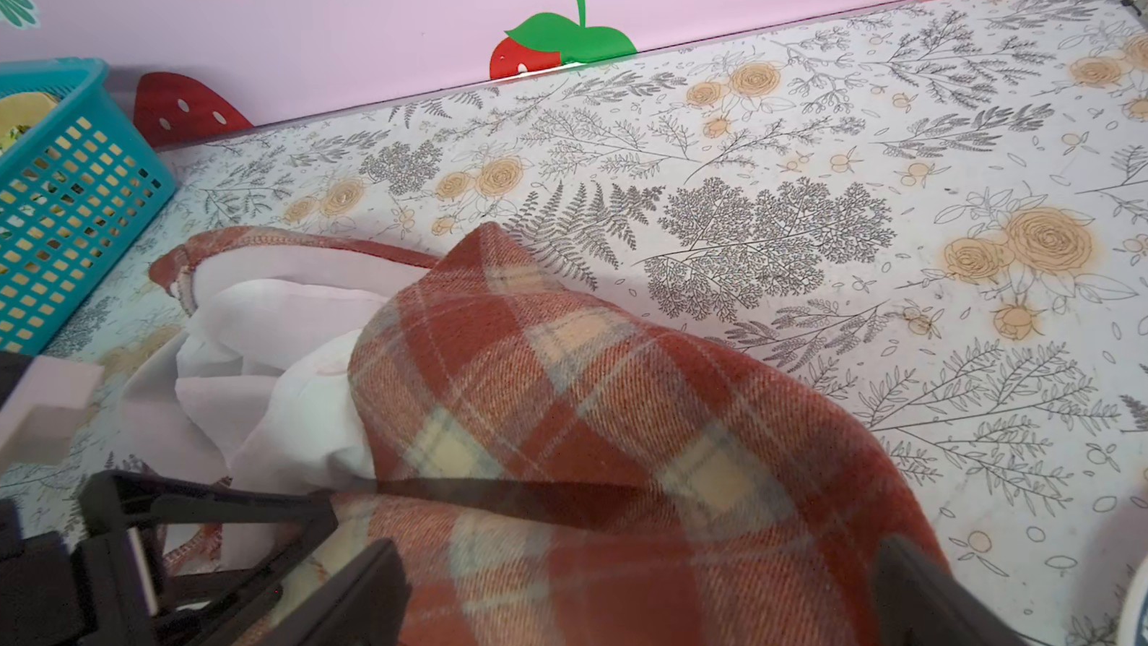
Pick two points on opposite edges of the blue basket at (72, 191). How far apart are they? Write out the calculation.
Real size ≈ 21.2 cm
Edges: (64, 59), (64, 321)
Size in the image = 321 - 59 = 262 px
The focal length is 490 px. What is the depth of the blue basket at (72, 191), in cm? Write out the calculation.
Distance = focal length * real size / size in the image = 490 * 21.2 / 262 = 39.6 cm
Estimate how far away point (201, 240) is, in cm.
29.4
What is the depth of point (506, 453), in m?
0.211
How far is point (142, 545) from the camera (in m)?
0.160
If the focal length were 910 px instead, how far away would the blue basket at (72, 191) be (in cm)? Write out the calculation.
Distance = focal length * real size / size in the image = 910 * 21.2 / 262 = 73.6 cm
